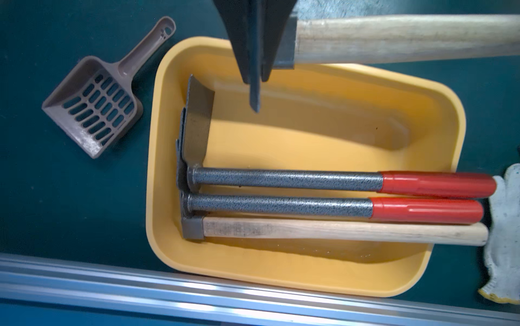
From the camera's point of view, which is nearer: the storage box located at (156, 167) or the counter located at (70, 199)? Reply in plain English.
The storage box is nearer the lens.
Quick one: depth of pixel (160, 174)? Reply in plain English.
21.1 centimeters, roughly.
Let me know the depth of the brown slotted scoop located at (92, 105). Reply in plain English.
The camera is 24.9 centimeters from the brown slotted scoop located at (92, 105).
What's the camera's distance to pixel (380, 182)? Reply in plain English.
Approximately 20.4 centimeters.
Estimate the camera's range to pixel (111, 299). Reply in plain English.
The camera is 20.9 centimeters from pixel (111, 299).
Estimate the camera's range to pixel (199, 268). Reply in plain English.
It's roughly 21.5 centimeters from the lens.
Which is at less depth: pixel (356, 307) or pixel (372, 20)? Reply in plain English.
Pixel (372, 20) is nearer the lens.
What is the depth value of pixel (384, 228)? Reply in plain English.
That's 20.9 centimeters.
